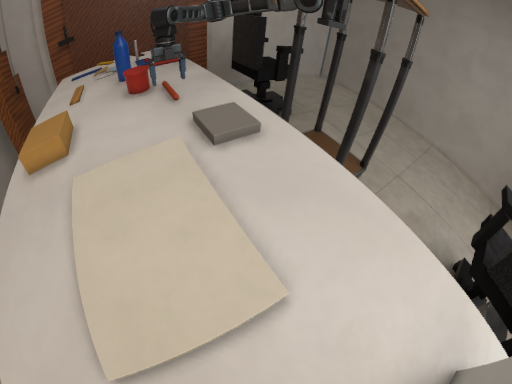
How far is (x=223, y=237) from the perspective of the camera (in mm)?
309

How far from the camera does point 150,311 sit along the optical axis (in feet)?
0.73

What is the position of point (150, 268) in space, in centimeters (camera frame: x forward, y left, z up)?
(26.3, 14.5, -10.5)

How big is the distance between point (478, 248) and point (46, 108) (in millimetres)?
2280

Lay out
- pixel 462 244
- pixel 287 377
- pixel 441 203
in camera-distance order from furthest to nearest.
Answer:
pixel 441 203
pixel 462 244
pixel 287 377

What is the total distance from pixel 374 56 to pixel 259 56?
111.0 centimetres

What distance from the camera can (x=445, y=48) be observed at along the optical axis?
151.3 cm

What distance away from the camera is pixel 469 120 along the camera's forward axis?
165.3 cm

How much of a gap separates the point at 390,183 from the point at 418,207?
326 mm

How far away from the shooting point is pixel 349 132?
3.342 ft

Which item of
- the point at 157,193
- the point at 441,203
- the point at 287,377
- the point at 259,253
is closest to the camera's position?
the point at 287,377

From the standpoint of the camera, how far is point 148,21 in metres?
1.42

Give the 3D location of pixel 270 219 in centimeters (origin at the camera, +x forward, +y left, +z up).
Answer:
(36.4, -2.4, -4.6)

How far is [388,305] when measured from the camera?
26.5cm

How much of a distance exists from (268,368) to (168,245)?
0.709 feet

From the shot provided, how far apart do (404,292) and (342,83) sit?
3.69 metres

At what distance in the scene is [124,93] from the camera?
700mm

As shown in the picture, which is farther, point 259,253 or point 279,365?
point 259,253

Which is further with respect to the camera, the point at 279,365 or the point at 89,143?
the point at 89,143

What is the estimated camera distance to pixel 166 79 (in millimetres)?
796

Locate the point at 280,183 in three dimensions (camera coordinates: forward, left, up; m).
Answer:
(0.423, -0.048, 0.017)

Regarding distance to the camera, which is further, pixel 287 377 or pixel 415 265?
pixel 415 265

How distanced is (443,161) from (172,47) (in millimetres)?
3049
